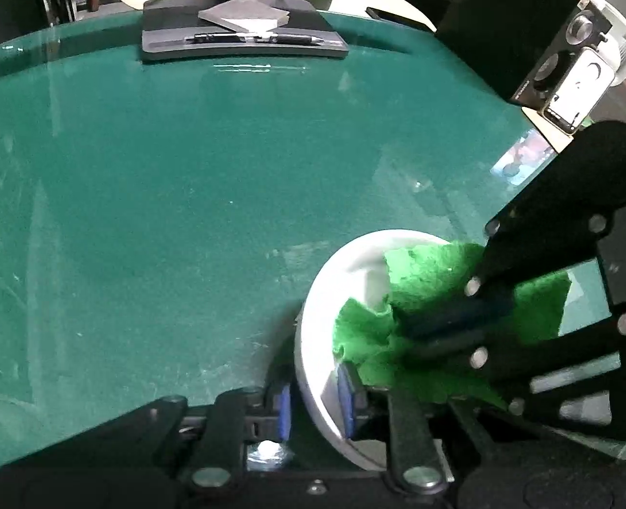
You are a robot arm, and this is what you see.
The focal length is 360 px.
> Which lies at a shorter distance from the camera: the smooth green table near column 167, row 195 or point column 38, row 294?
Closer: point column 38, row 294
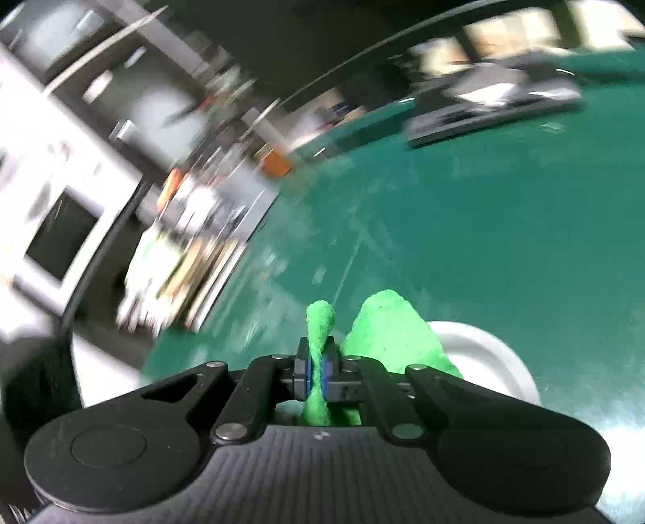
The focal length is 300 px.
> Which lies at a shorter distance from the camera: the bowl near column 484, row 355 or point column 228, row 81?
Closer: the bowl near column 484, row 355
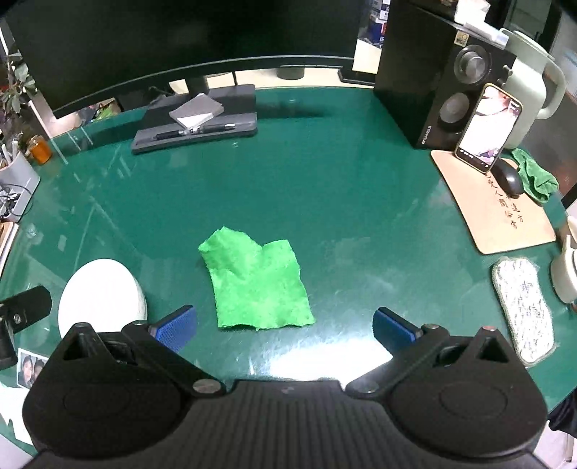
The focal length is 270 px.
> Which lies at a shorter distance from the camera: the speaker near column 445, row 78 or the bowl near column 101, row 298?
Closer: the bowl
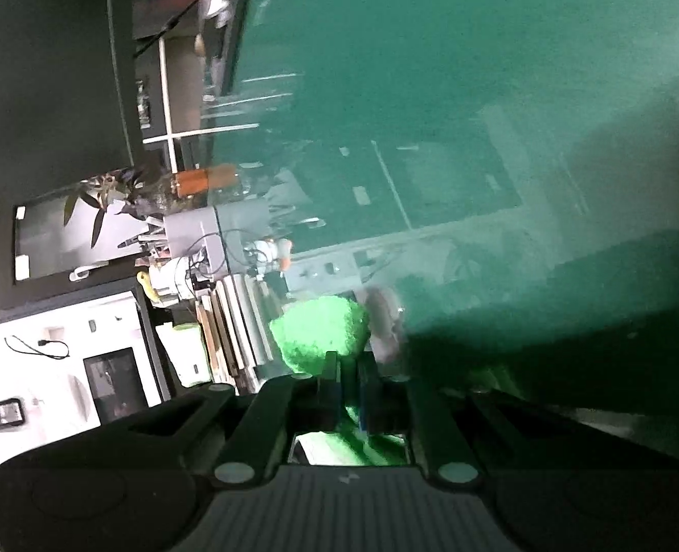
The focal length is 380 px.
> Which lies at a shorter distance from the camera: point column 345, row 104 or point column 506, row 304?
Closer: point column 506, row 304
